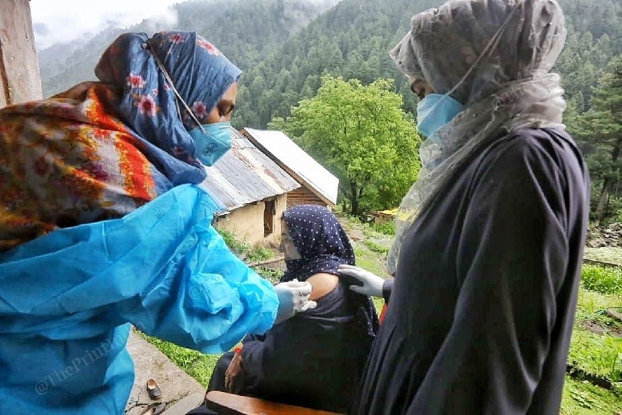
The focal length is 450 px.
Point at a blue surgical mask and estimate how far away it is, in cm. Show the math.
Pixel: (436, 112)
Opposite edges: (417, 127), (454, 99)
Apparent size = √((454 − 417)² + (127 − 99)²) = 46 px
True size ≈ 9.1 cm
Depth = focal length × true size ÷ apparent size = 450 × 9.1 ÷ 46 = 89.0 cm
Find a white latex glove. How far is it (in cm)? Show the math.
Pixel: (364, 278)
Opposite edges: (339, 266), (382, 292)
Apparent size = √((382 − 339)² + (292 − 266)²) = 50 px
True size ≈ 14.3 cm
Depth = focal length × true size ÷ apparent size = 450 × 14.3 ÷ 50 = 128.7 cm
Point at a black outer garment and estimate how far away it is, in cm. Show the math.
Pixel: (307, 356)
Opposite edges: (209, 390), (368, 329)
Apparent size = √((368 − 209)² + (390 − 329)²) = 170 px
True size ≈ 48.3 cm
Depth = focal length × true size ÷ apparent size = 450 × 48.3 ÷ 170 = 127.9 cm
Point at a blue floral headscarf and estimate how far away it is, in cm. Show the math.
Pixel: (159, 96)
Opposite edges: (155, 34), (186, 182)
Apparent size = √((186 − 155)² + (182 − 34)²) = 151 px
True size ≈ 29.9 cm
Depth = focal length × true size ÷ apparent size = 450 × 29.9 ÷ 151 = 89.1 cm
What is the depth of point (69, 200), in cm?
75.2
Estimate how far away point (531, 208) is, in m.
0.673
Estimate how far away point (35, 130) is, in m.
0.778
